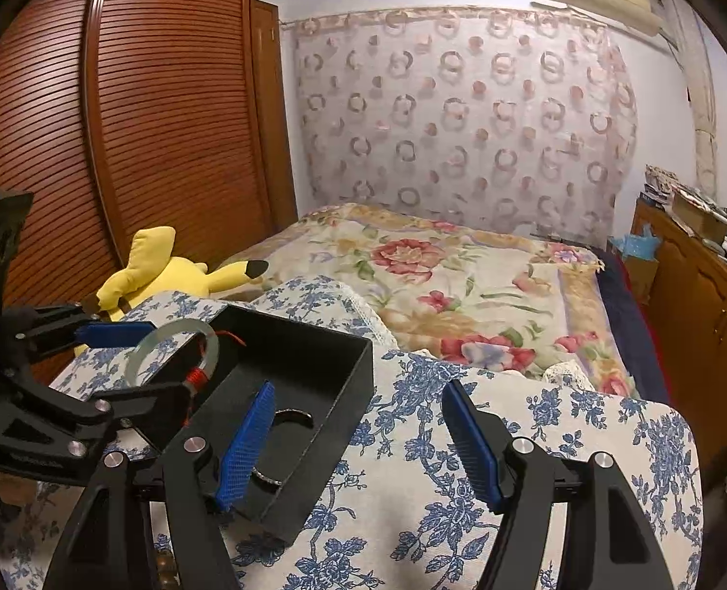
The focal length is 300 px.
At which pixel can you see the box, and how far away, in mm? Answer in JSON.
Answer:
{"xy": [331, 419], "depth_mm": 146}

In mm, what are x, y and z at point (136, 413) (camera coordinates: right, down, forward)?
(-101, 51, 97)

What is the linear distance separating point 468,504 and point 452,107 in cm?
198.7

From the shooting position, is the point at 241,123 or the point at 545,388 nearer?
the point at 545,388

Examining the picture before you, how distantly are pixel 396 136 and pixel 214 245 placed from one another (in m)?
1.383

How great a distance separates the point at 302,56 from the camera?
1.658m

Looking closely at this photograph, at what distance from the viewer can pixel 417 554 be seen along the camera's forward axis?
11.7 centimetres

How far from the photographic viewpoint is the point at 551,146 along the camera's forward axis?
1.407m

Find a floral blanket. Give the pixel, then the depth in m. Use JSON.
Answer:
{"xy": [457, 283], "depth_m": 0.891}

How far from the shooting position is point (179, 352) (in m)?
0.189

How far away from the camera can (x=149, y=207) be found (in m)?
0.747

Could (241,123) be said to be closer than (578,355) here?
No

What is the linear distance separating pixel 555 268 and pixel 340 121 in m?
1.695

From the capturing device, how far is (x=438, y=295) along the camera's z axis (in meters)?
0.831

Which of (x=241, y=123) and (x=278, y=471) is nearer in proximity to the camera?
(x=278, y=471)

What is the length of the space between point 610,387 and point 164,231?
1.071 meters

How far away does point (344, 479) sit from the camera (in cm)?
16.2

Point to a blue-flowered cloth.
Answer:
[457,468]

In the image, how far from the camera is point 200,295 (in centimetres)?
63.2

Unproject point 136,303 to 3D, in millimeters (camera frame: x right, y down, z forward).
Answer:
(-512, 13, 537)
